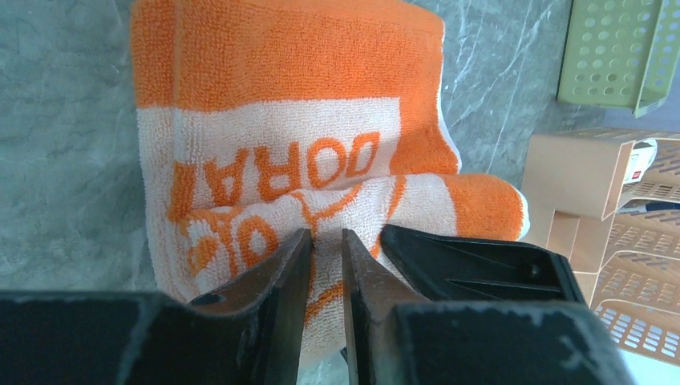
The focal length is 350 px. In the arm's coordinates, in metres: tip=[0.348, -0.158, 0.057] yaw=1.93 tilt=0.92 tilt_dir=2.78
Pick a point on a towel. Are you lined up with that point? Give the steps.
Towel: at (296, 139)
Where the gripper would land, going straight down: (324, 235)
Gap right in the image ≈ 0.008 m (measured in the arm's xy plane; from this camera angle, the point appears left of the landing spot)
Gap up in the image ≈ 0.038 m
Image right, in the arm's axes = (cos(yaw), sin(yaw)) = (cos(1.93), sin(1.93)) = (-0.352, 0.936)
Image up, in the arm's axes = (-sin(yaw), cos(yaw)) = (-0.936, -0.352)
Move = gap right × image right + gap up × image up = 0.008 × (-0.352, 0.936) + 0.038 × (-0.936, -0.352) = (-0.038, -0.006) m
Target = tip + move = (0.348, -0.158) + (-0.038, -0.006) = (0.310, -0.164) m
Length of the move = √((-0.038)² + (-0.006)²) = 0.038 m
Lined up (within 0.02 m)? 0.038 ≥ 0.02, so no
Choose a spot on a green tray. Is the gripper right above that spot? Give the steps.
Green tray: at (621, 52)
Where the gripper would land, going straight down: (324, 235)
Gap right in the image ≈ 0.411 m
Gap up in the image ≈ 0.118 m
Image right, in the arm's axes = (cos(yaw), sin(yaw)) = (cos(1.93), sin(1.93)) = (-0.352, 0.936)
Image up, in the arm's axes = (-sin(yaw), cos(yaw)) = (-0.936, -0.352)
Move = gap right × image right + gap up × image up = 0.411 × (-0.352, 0.936) + 0.118 × (-0.936, -0.352) = (-0.255, 0.343) m
Target = tip + move = (0.348, -0.158) + (-0.255, 0.343) = (0.093, 0.185) m
Length of the move = √((-0.255)² + 0.343²) = 0.427 m
Lined up (within 0.02 m)? 0.427 ≥ 0.02, so no
